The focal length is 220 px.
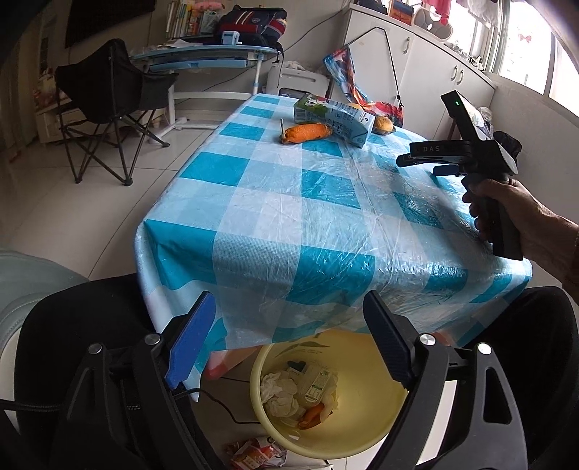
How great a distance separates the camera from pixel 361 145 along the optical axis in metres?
0.308

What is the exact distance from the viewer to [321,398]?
35.3 cm

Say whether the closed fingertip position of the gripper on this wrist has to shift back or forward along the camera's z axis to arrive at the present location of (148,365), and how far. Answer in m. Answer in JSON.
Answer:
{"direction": "back", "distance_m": 0.078}

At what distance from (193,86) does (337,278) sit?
165.8 centimetres

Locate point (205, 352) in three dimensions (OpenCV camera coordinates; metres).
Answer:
(-0.083, 0.118, 0.191)

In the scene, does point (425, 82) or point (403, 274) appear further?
point (425, 82)

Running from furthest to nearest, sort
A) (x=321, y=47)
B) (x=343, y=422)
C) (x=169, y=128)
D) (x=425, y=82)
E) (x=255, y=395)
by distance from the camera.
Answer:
(x=169, y=128) → (x=321, y=47) → (x=425, y=82) → (x=343, y=422) → (x=255, y=395)

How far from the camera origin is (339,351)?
0.370 m

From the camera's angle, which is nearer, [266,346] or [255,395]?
[255,395]

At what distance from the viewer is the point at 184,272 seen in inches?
5.89

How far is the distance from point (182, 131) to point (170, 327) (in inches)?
60.77

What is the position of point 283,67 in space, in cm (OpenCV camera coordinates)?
(-2.6, -94.7, 100.5)

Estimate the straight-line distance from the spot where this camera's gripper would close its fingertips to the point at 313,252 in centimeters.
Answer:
3.1

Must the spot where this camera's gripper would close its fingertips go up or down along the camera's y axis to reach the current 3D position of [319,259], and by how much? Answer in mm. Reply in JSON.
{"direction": "up", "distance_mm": 19}

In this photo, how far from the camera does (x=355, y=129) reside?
0.956 ft

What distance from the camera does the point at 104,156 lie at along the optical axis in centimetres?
93.6

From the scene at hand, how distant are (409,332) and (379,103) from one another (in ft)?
4.521

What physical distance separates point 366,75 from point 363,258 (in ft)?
4.334

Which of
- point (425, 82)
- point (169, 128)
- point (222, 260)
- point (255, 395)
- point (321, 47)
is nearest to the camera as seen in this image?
point (222, 260)

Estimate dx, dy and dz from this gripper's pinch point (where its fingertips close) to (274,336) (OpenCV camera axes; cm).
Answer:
(-1.5, 7.7, 9.7)

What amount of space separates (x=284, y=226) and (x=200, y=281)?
0.076m

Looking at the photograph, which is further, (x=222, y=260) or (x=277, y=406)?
(x=277, y=406)

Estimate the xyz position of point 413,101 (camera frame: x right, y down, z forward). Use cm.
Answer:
(78.7, -84.1, 105.1)

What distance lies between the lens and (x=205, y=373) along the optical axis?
246mm

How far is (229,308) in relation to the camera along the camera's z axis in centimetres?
18.4

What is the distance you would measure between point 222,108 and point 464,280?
1645 mm

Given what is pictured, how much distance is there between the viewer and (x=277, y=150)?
0.246 meters
